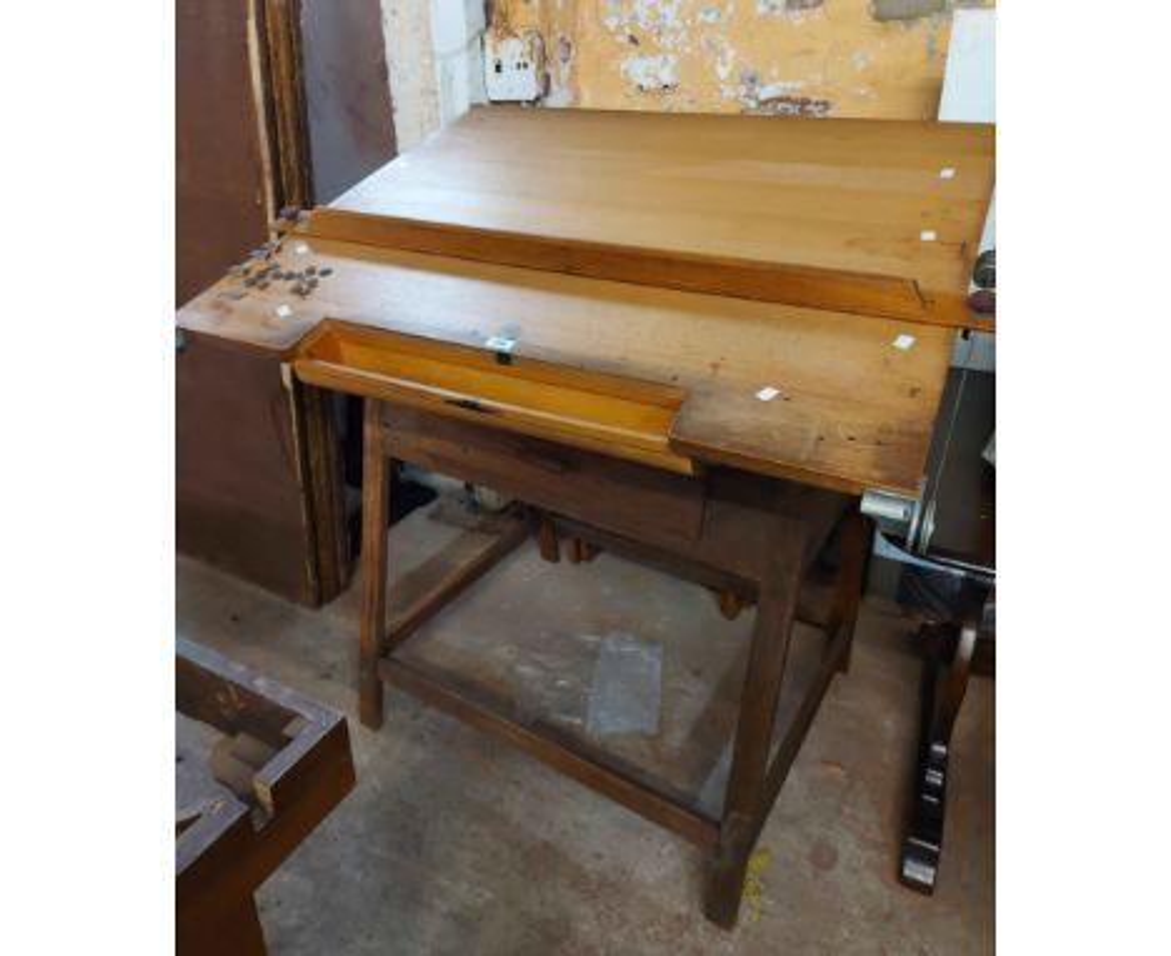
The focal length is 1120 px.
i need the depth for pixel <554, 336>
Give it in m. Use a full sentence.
From the lens, pixel <554, 336> is about 1.58 metres away.
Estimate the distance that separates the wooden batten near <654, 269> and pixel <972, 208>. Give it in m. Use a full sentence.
As the crow flies, the wooden batten near <654, 269> to pixel <972, 208> is 0.46 metres.
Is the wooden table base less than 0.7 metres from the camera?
no
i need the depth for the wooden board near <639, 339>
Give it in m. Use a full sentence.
The z-distance from the camera to the wooden board near <639, 339> is 1.54 metres.
